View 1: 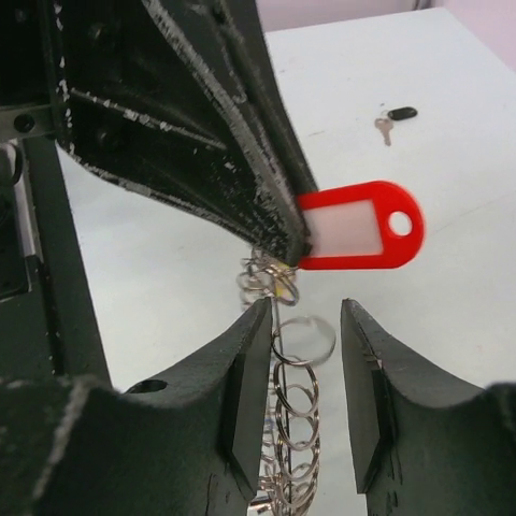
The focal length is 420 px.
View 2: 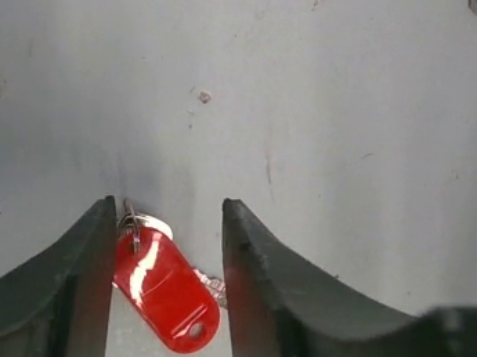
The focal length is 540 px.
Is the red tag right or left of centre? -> Left
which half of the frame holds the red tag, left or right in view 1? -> Right
